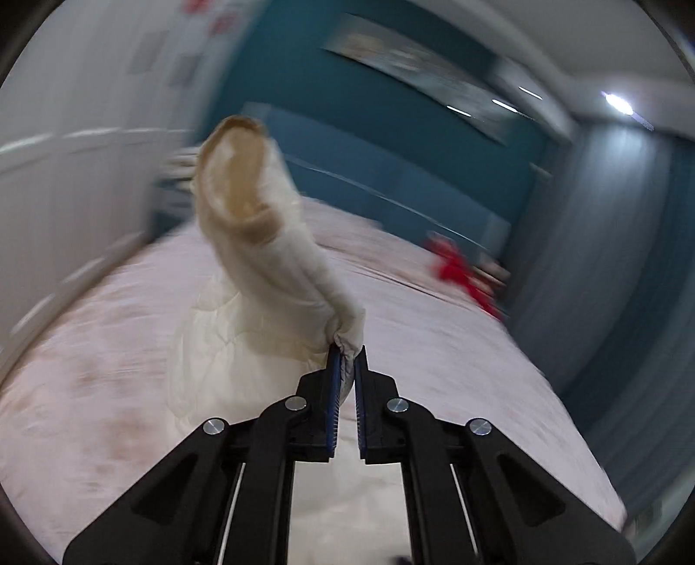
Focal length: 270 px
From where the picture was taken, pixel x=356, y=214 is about 1.62 m away.
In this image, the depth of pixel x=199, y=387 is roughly 0.15 m.
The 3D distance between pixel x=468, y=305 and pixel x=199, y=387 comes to 1.56 m.
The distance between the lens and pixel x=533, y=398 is 0.84 m.
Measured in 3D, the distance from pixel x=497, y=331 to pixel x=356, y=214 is 1.10 m.
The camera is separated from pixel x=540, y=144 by 1.68 m.
